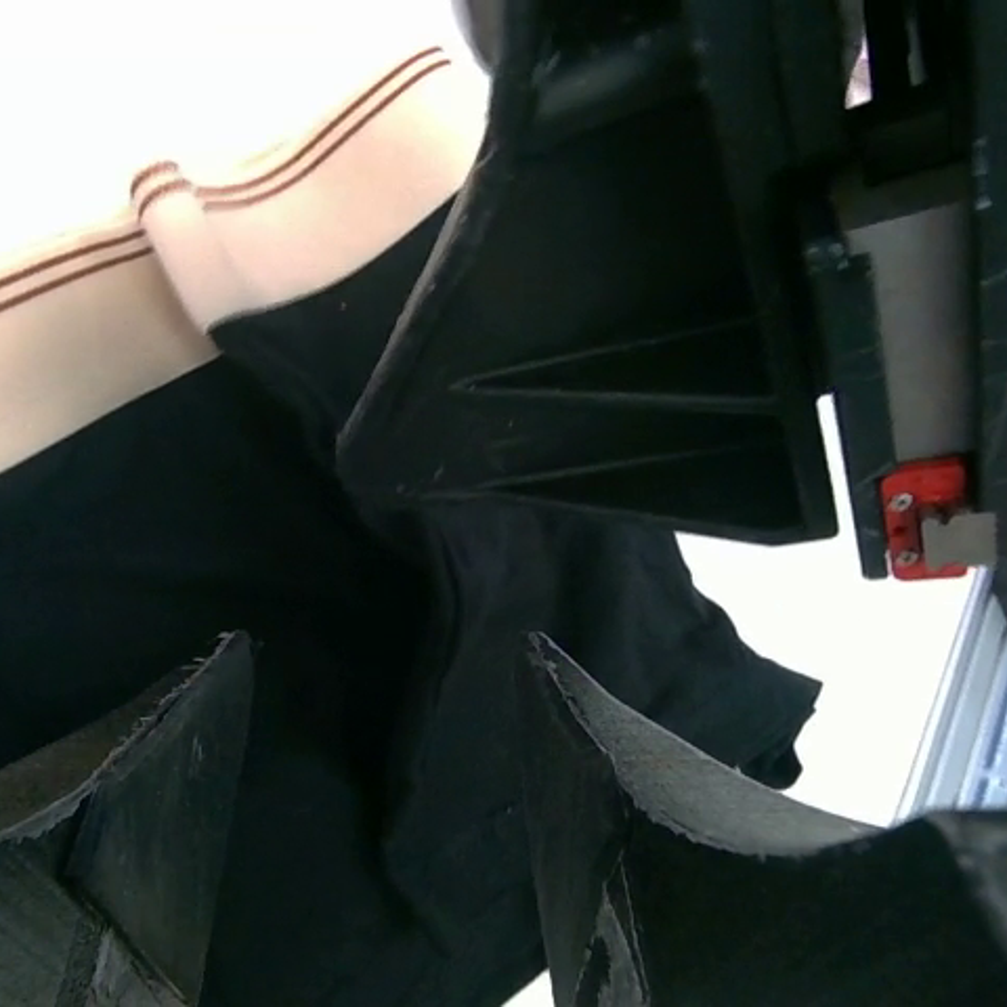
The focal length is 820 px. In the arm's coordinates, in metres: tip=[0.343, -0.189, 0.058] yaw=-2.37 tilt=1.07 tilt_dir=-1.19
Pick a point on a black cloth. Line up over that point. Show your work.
Black cloth: at (191, 519)
Going straight down, the gripper lands at: (279, 635)
Offset right in the image ~ -0.020 m
Offset up in the image ~ 0.025 m
Image right, in the arm's axes = (cos(yaw), sin(yaw)) = (cos(-2.37), sin(-2.37)) = (-0.717, -0.697)
Image up, in the arm's axes = (-sin(yaw), cos(yaw)) = (0.697, -0.717)
Move = offset right * image right + offset up * image up = -0.020 * (-0.717, -0.697) + 0.025 * (0.697, -0.717) = (0.032, -0.004) m
New position = tip + move = (0.343, -0.189) + (0.032, -0.004) = (0.375, -0.193) m
Distance to move = sqrt(0.032**2 + (-0.004)**2) = 0.032 m
Lined up already (within 0.02 m)? 0.032 >= 0.02, so no
